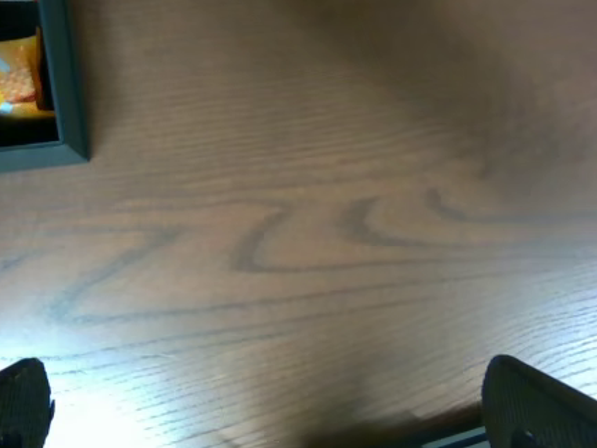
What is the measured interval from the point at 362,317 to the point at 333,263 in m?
0.052

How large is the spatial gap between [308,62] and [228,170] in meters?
0.109

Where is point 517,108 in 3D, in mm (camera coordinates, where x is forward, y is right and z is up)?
(419, 195, 103)

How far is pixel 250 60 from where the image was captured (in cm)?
34.7

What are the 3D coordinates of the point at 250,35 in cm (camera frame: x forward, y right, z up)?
(34.6, -3.7, 14.6)

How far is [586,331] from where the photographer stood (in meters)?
0.445

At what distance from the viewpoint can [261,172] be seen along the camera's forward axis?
0.350 metres

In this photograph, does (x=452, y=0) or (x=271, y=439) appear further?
(x=452, y=0)

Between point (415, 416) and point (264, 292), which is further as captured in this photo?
point (415, 416)

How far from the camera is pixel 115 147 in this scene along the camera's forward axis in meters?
0.317

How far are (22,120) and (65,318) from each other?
140 millimetres

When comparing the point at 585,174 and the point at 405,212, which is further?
the point at 585,174

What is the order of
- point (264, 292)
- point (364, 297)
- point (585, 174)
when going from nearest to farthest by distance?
point (264, 292), point (364, 297), point (585, 174)

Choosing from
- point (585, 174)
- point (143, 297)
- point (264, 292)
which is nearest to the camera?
point (143, 297)

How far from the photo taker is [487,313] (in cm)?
41.3

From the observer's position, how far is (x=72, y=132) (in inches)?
10.25

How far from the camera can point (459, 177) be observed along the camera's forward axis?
402mm

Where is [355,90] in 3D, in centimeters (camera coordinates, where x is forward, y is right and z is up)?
(37.3, 4.6, 10.9)

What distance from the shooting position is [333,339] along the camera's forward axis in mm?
370

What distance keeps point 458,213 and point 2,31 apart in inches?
14.97

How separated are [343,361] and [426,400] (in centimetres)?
8.6

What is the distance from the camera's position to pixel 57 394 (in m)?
0.307

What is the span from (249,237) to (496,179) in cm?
22.9
